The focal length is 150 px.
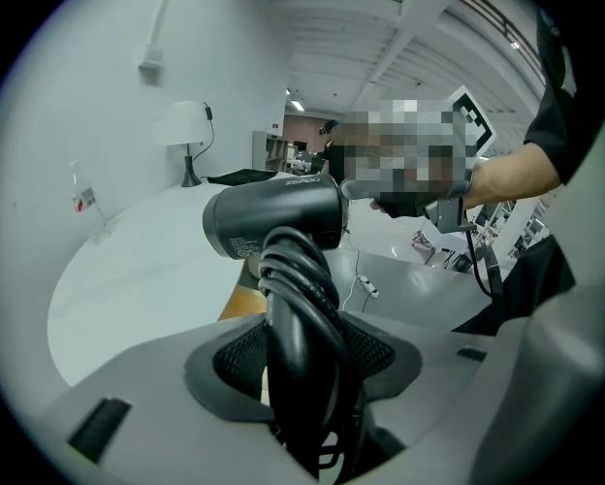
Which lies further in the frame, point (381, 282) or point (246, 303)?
point (381, 282)

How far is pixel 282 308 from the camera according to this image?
0.312 ft

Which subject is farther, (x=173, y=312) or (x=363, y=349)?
(x=173, y=312)

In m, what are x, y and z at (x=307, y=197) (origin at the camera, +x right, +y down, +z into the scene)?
(0.004, -0.037, 0.117)

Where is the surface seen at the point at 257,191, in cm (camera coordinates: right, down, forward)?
(-3.9, -4.5, 12.1)

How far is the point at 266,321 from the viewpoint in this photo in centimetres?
9.7

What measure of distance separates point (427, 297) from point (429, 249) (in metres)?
1.646

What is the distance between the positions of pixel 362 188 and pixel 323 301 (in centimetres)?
13.5

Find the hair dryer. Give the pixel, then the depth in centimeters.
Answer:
(272, 215), 11.7 centimeters

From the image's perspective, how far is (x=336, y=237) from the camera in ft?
0.402

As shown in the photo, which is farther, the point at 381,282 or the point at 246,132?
the point at 381,282

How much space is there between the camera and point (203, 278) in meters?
0.216

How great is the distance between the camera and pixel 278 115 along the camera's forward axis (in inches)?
59.07

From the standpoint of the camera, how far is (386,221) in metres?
2.922

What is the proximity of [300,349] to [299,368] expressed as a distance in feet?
0.044

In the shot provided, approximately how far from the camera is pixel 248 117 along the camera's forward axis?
0.947 metres

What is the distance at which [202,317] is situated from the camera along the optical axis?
6.55 inches

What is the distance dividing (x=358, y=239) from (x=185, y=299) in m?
2.312
